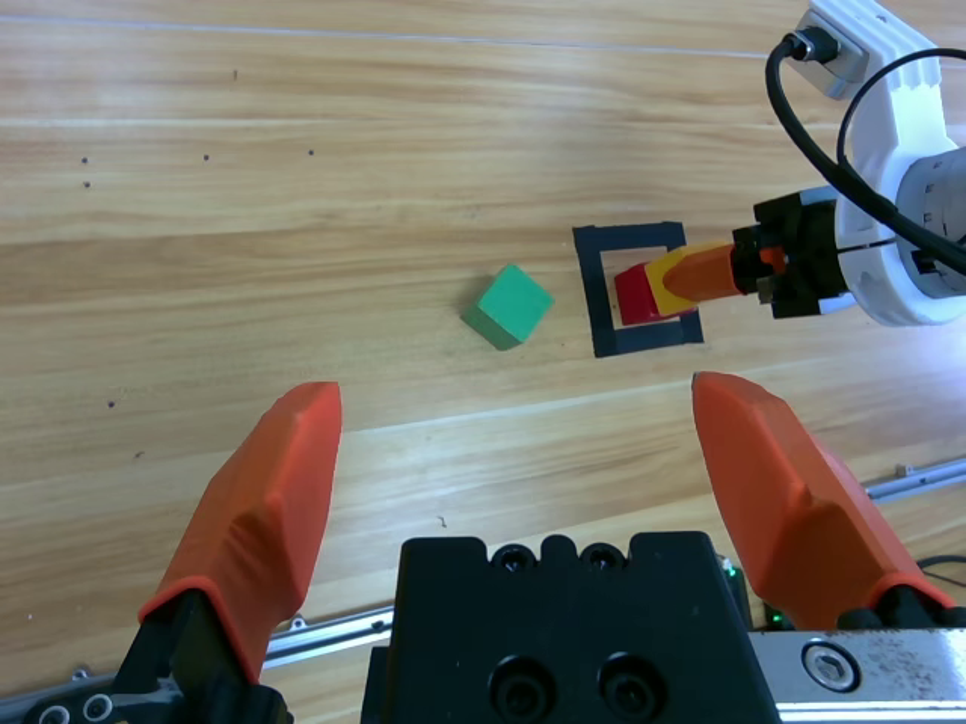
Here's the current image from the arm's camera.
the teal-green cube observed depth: 0.391 meters
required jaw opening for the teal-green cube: 0.052 meters
